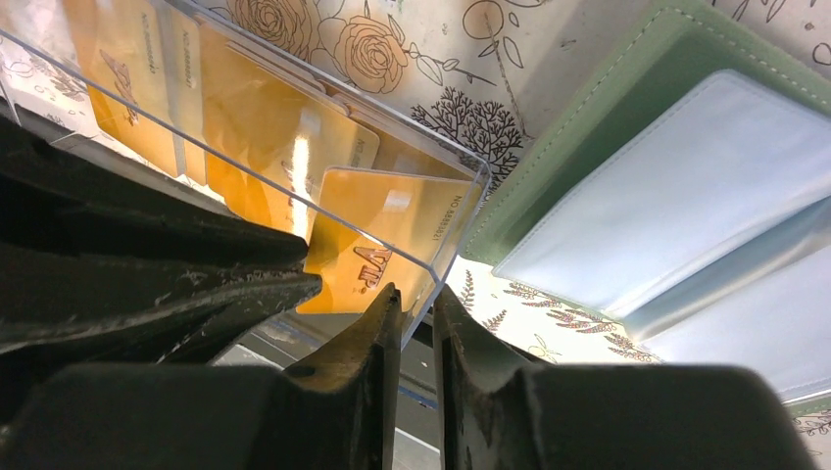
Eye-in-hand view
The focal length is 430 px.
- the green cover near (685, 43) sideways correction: 7 cm right
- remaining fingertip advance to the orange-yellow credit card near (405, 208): 2 cm
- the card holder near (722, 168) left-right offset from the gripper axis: 8 cm right
